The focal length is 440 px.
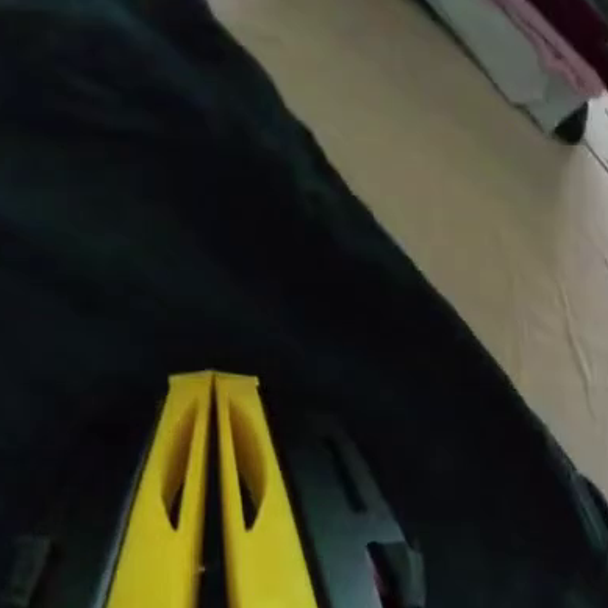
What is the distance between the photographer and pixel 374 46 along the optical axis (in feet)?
1.277

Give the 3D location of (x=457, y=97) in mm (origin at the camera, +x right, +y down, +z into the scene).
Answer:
(159, -209, 419)

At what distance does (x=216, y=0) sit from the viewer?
32.4cm

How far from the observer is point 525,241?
0.387m

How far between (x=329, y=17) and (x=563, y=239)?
1.018 feet

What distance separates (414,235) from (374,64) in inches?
6.92

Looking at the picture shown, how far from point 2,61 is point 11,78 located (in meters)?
0.016

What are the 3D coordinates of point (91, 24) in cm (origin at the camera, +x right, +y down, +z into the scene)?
(-11.8, -17.8, 22.3)

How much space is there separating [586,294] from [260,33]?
0.390 meters

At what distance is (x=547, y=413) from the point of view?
33.1 centimetres

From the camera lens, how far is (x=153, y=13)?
252mm

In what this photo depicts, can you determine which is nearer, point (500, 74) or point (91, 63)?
point (91, 63)

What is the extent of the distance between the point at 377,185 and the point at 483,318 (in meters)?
0.124

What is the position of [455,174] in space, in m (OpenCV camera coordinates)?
(0.131, -0.112, 0.368)

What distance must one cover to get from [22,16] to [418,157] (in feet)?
0.984

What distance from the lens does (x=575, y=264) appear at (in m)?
0.424

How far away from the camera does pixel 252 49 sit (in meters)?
0.317

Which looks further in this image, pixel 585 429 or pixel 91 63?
pixel 585 429

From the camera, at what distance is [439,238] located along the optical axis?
330mm

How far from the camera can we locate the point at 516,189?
0.409m
